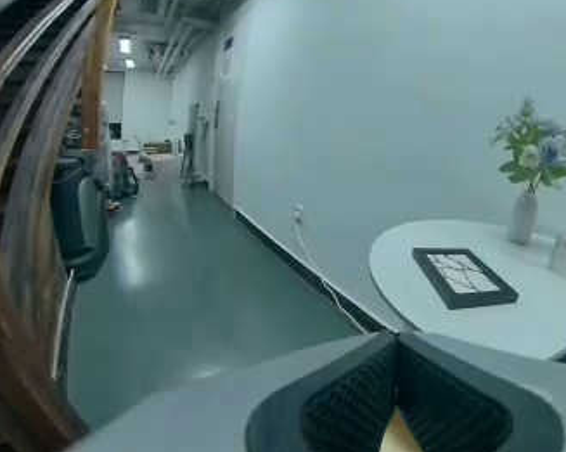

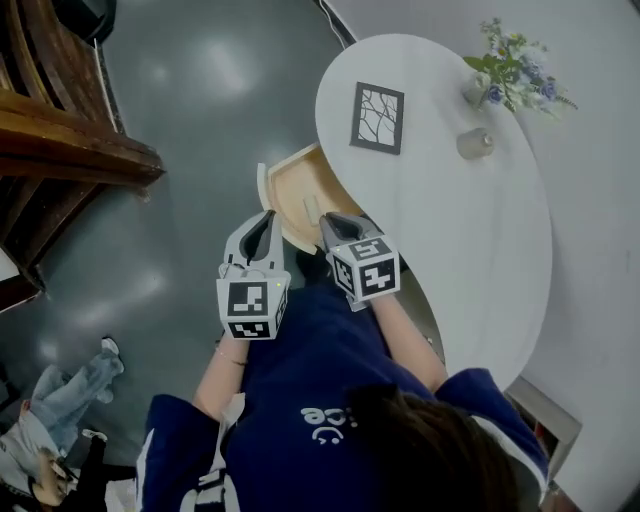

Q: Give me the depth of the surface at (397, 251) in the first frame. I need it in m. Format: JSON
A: {"result_m": 0.41}
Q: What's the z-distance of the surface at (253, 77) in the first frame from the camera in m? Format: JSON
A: {"result_m": 1.97}
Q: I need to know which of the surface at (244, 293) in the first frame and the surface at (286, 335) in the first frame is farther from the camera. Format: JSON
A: {"result": "surface at (244, 293) in the first frame"}
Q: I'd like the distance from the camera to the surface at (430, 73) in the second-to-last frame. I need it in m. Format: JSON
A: {"result_m": 0.70}
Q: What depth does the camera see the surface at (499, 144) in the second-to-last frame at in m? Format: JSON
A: {"result_m": 0.40}
